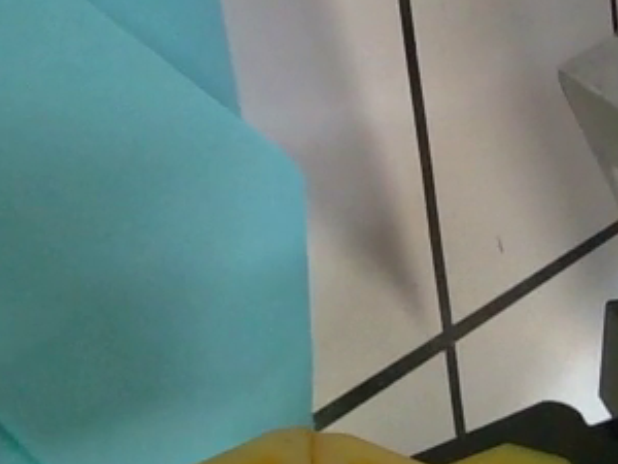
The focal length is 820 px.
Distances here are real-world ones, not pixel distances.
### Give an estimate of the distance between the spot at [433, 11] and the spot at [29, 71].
9.3 cm

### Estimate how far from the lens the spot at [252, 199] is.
13.2 cm

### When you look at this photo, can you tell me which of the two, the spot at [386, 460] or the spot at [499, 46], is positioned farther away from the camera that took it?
the spot at [499, 46]

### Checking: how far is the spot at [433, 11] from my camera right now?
16.8 cm

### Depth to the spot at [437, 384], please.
17.6 cm

